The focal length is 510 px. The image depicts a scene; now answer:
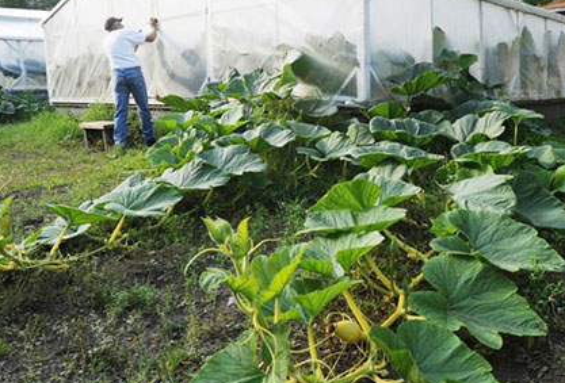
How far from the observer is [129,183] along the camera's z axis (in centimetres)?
277

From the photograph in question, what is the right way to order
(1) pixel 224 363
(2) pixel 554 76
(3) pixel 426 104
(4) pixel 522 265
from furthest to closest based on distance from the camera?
1. (2) pixel 554 76
2. (3) pixel 426 104
3. (4) pixel 522 265
4. (1) pixel 224 363

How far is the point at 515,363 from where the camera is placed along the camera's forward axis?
161 cm

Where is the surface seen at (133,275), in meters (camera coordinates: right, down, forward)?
(-0.66, 0.37, 2.30)

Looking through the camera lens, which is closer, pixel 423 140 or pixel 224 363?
pixel 224 363

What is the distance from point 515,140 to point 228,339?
2.84 m

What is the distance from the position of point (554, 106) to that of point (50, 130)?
7311 millimetres

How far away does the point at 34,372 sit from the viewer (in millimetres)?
1671

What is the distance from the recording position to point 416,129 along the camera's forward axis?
3.15 metres

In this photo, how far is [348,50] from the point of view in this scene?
4.35m

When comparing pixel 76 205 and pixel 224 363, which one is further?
pixel 76 205

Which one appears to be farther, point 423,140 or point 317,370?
point 423,140

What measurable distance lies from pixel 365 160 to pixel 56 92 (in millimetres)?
7498

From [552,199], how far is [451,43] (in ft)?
11.4

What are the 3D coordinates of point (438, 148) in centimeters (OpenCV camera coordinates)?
(120, -33, 385)

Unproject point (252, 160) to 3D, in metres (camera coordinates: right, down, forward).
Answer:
(-0.16, -0.17, 2.82)

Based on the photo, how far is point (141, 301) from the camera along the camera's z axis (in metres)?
2.07

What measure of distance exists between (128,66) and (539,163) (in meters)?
4.31

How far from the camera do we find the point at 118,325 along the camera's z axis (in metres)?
1.94

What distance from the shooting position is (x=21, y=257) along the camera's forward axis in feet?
7.09

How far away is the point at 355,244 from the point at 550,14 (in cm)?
740

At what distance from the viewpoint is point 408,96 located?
13.9 ft

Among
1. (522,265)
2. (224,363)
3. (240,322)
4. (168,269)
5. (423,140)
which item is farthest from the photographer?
(423,140)
